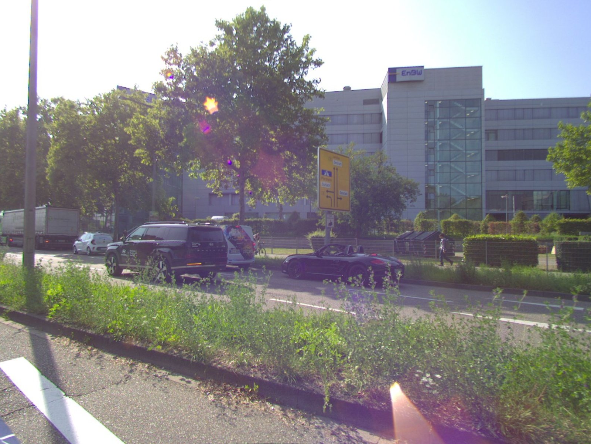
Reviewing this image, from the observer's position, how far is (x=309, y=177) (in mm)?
24036

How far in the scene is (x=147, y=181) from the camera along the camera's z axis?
101 feet

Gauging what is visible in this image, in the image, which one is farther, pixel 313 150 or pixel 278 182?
pixel 278 182

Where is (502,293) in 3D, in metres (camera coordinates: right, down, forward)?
(5.62, 1.90, 10.50)

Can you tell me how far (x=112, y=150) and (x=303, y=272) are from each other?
80.1 feet

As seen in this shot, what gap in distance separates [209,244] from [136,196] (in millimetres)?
21738

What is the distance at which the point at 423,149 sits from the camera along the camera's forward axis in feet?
213

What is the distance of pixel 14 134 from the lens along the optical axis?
120 ft

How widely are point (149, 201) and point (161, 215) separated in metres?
1.60

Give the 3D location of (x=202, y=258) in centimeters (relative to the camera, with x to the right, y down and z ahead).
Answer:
(-245, 93, 958)

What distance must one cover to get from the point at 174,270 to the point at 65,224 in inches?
987

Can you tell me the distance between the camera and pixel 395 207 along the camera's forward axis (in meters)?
30.2

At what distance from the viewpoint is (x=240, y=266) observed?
10584 mm

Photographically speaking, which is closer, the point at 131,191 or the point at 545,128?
the point at 131,191

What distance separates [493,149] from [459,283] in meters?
67.8

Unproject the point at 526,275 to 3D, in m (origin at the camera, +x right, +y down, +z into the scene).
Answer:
(7.40, 1.66, 12.42)

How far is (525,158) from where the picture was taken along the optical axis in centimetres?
7011

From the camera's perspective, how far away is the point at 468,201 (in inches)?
2690

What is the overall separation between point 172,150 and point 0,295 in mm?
14206

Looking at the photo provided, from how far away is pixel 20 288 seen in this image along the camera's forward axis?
6661 millimetres

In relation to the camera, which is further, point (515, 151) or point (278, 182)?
point (515, 151)

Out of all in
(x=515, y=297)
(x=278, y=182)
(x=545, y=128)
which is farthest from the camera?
(x=545, y=128)

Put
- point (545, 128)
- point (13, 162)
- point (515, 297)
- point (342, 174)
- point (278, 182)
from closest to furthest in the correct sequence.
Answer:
point (515, 297), point (342, 174), point (278, 182), point (13, 162), point (545, 128)
